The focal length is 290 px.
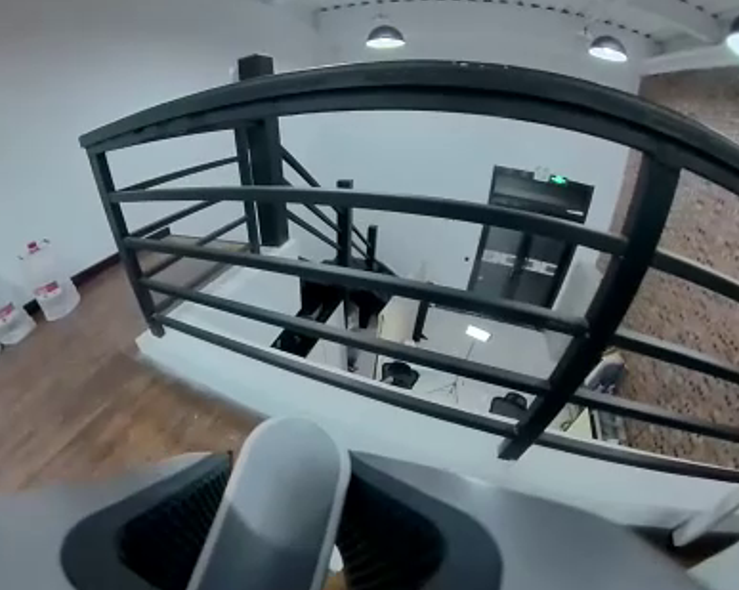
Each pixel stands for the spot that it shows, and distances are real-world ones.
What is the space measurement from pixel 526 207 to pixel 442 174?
1.723 m

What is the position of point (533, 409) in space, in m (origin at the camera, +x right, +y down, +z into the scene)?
(0.424, 0.276, 0.692)

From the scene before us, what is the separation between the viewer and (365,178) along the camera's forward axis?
18.484ft

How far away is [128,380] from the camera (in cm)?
91.9

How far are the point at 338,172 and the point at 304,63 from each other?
2.149m

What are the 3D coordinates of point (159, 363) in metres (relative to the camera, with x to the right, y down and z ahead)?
(-0.922, 0.312, 1.034)

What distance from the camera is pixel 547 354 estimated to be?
5.720 m

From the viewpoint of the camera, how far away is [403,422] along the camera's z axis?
2.959ft

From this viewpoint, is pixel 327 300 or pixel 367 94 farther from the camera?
pixel 327 300

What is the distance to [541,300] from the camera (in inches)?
246.89

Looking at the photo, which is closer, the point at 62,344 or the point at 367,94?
the point at 367,94

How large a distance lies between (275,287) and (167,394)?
1.089 meters

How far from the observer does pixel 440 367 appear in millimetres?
709

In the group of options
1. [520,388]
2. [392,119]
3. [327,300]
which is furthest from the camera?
[392,119]

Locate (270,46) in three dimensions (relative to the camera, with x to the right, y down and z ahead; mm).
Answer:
(-1134, -3505, 3168)

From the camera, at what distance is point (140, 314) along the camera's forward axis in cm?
130.4

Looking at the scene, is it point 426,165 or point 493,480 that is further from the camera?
point 426,165

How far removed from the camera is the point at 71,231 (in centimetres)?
137.9

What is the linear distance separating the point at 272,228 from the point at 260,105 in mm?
1403

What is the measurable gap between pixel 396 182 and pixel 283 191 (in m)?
5.412

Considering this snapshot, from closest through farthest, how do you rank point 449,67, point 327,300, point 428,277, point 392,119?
point 449,67
point 327,300
point 392,119
point 428,277

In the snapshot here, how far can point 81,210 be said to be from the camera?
1428mm

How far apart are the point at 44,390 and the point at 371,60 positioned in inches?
243.04
